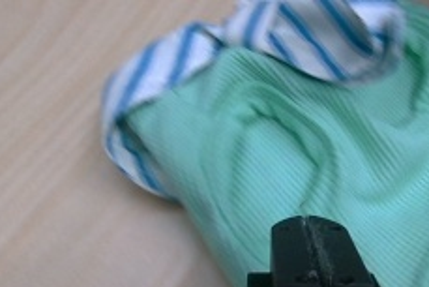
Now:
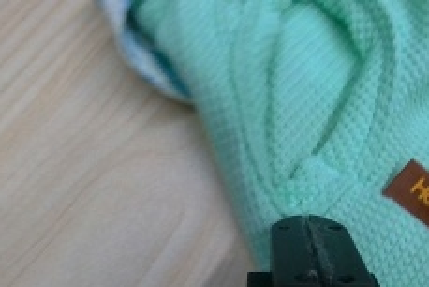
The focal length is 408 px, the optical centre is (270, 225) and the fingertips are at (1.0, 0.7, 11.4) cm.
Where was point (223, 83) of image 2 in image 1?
[201, 166]
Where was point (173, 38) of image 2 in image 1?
[155, 135]
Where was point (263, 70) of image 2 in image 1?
[229, 159]
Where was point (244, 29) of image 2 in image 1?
[215, 131]
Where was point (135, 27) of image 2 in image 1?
[124, 126]
